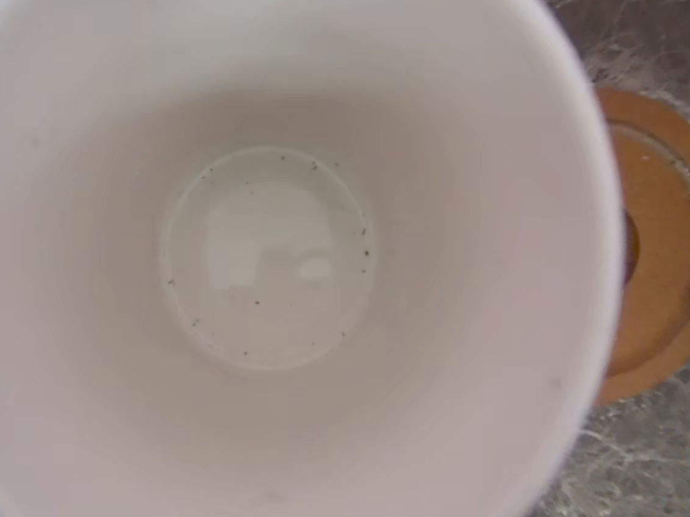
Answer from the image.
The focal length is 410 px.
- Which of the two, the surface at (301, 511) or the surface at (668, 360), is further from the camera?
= surface at (668, 360)
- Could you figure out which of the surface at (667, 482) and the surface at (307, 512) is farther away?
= surface at (667, 482)
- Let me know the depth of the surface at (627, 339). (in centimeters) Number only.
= 18.0
